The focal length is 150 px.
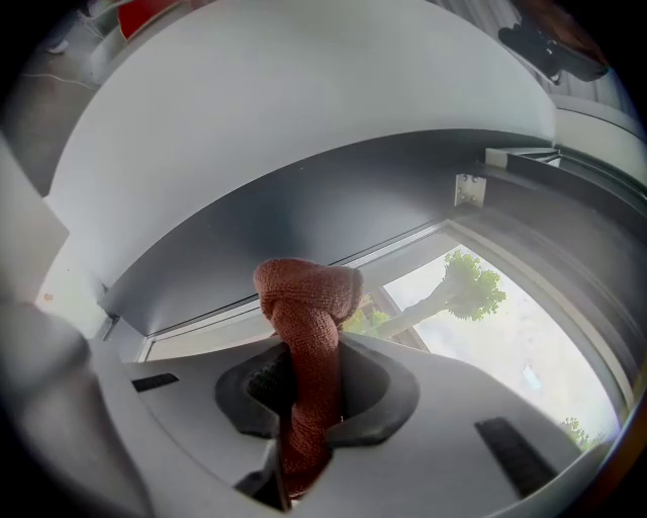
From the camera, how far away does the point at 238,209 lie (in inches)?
5.67

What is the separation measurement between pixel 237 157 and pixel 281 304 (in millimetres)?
170

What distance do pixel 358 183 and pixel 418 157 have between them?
0.088 m

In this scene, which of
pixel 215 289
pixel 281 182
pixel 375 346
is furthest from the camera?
pixel 215 289

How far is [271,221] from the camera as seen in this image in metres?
0.155

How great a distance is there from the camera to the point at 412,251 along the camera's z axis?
191 millimetres

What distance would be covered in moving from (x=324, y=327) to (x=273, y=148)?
186 millimetres

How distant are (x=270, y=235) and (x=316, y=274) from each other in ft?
0.313

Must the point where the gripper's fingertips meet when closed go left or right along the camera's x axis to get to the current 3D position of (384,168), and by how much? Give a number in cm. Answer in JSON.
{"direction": "right", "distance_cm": 7.8}

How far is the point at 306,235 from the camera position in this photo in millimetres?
171

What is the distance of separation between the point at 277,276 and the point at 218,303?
6.47 inches

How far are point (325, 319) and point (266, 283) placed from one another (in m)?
0.041

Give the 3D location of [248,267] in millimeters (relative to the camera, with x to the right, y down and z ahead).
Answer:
(-87, 14, 175)

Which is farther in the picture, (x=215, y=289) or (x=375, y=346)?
(x=215, y=289)

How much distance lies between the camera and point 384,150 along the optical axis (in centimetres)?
14.0

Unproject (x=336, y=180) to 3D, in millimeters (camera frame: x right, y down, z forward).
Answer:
(16, -77, 147)

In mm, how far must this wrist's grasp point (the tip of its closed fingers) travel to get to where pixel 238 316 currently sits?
155

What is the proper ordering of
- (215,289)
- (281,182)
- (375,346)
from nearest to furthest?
(375,346) < (281,182) < (215,289)

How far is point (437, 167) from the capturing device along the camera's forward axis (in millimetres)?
158

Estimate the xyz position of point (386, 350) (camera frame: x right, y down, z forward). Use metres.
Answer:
(0.034, 0.049, 0.068)

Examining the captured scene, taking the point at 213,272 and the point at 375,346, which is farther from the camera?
the point at 213,272

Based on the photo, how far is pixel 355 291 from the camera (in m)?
0.090

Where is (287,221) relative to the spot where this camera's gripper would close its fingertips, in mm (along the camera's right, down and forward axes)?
(-28, -90, 52)

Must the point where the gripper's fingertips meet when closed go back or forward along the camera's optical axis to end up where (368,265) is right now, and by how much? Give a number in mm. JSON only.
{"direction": "forward", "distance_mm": 90}

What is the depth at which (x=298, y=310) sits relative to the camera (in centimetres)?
8.1

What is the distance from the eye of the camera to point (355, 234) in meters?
0.183

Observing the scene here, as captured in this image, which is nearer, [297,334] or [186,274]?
[297,334]
